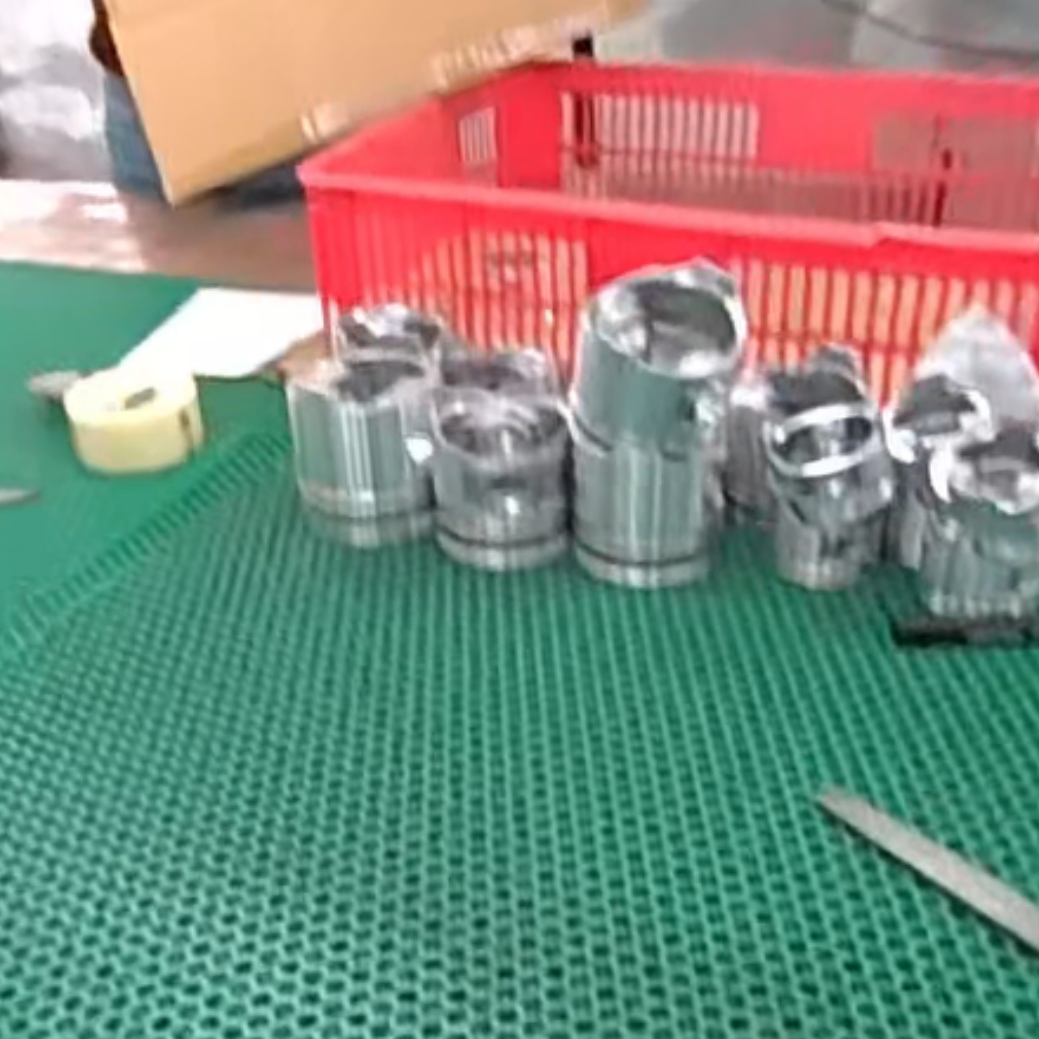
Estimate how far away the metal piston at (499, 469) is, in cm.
87.9
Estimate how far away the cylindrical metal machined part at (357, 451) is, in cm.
91.9
